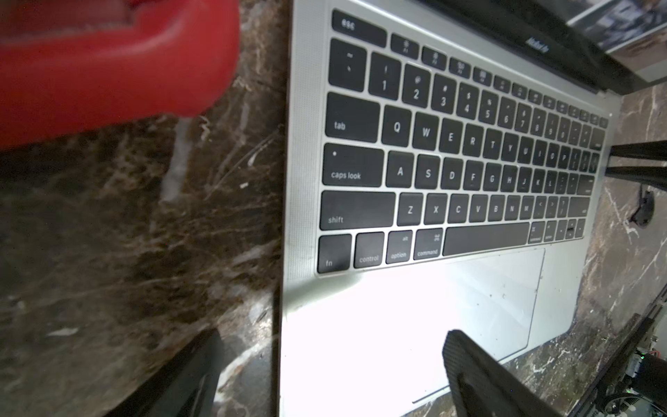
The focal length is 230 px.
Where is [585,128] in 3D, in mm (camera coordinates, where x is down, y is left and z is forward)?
(-61, -208, 190)

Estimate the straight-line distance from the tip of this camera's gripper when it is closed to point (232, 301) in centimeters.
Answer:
4.4

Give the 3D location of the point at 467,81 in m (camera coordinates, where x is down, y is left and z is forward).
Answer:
(-0.063, -0.073, 0.124)

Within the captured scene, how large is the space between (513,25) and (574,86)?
0.315 feet

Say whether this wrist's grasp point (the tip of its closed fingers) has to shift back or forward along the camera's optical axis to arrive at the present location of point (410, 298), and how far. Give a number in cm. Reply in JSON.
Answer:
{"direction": "forward", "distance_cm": 3.9}

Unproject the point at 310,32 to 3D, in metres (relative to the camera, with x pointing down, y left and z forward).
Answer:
(-0.063, 0.008, 0.090)

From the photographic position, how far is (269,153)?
0.095 m

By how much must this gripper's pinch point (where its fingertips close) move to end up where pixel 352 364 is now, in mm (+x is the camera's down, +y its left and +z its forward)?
(28, -11, 30)

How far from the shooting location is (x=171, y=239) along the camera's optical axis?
8.5 cm

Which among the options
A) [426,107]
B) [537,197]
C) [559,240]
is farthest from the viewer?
[559,240]

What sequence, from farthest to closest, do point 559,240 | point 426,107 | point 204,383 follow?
point 559,240 → point 426,107 → point 204,383

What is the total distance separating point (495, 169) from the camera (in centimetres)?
14.7

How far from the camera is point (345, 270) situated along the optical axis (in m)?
0.112

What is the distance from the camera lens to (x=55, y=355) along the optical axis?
0.076m

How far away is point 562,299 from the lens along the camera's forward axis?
0.229 metres

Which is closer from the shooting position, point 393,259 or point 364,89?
point 364,89

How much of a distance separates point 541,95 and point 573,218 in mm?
121

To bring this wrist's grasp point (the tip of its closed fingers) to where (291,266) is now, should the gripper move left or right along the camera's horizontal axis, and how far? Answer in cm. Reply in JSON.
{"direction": "left", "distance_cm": 1.7}

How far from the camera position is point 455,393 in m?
0.086

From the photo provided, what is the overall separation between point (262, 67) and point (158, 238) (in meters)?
0.070

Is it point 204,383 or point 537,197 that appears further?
point 537,197

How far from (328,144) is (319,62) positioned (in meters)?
0.030

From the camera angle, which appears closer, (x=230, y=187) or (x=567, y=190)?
(x=230, y=187)

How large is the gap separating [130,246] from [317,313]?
0.256 ft

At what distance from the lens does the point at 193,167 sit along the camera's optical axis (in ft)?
0.278

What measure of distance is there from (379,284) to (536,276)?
0.548ft

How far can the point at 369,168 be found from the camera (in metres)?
0.108
